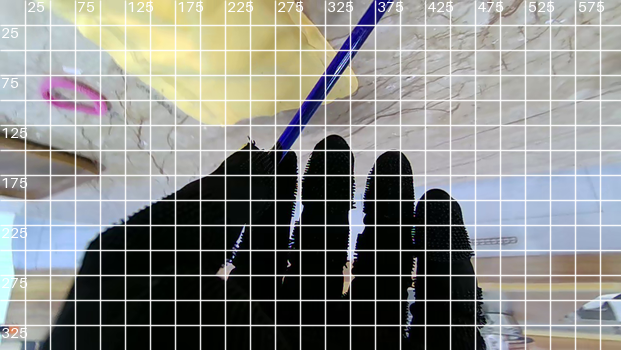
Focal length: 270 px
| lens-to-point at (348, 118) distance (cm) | 23 |
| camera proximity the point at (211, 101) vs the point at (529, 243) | point at (211, 101) |
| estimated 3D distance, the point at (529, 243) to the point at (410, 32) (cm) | 33 |
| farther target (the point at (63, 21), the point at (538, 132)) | point at (538, 132) |
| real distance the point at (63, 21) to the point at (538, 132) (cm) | 37 |
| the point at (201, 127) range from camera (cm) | 25 |
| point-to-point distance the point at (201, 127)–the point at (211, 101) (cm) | 5 |
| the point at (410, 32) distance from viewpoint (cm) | 15 |
